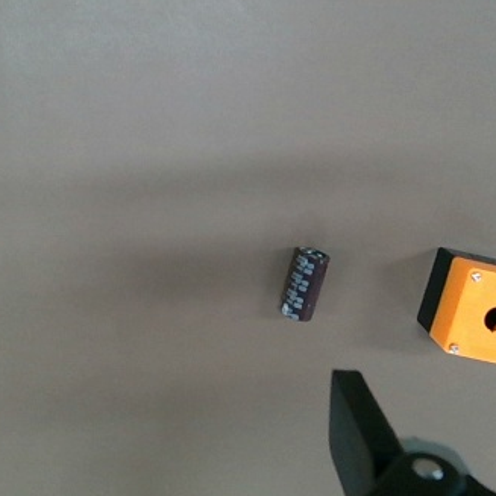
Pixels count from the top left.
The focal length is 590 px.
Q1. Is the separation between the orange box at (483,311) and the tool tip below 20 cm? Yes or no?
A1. No

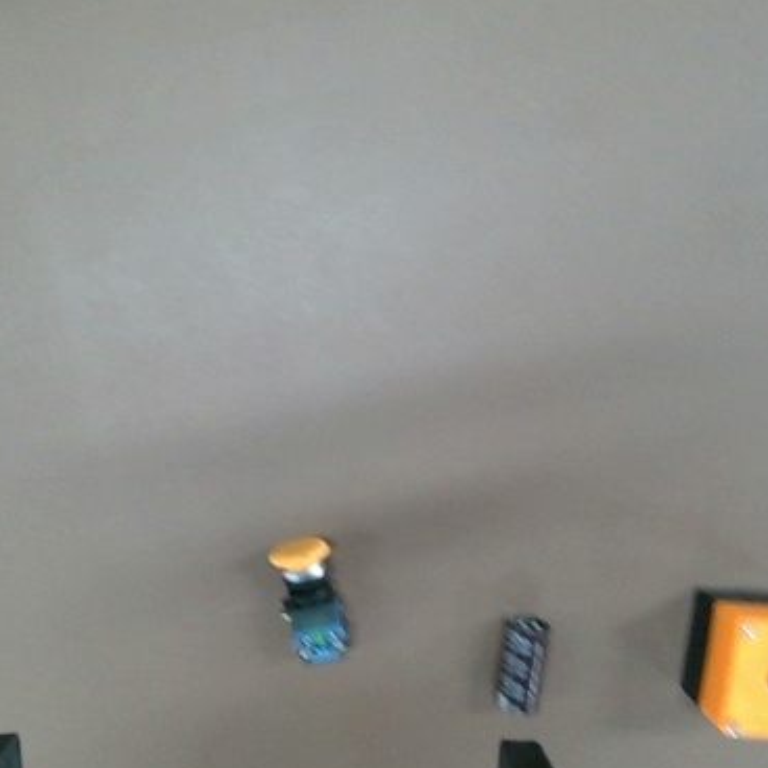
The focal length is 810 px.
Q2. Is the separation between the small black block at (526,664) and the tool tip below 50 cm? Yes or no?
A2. Yes

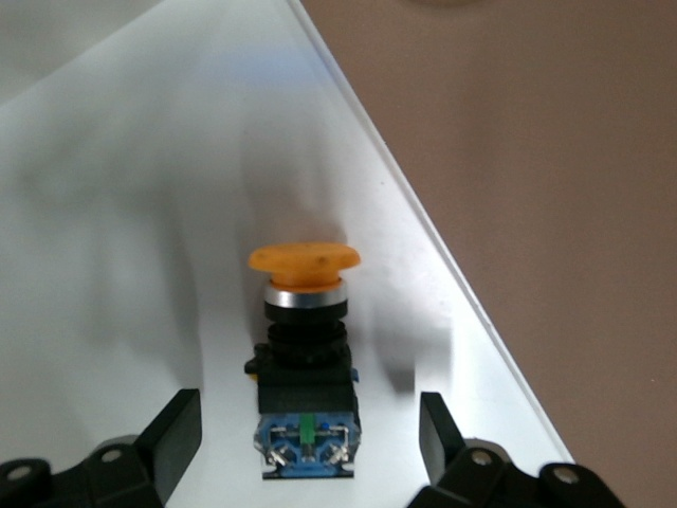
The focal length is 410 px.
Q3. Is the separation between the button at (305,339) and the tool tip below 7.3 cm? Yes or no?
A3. Yes

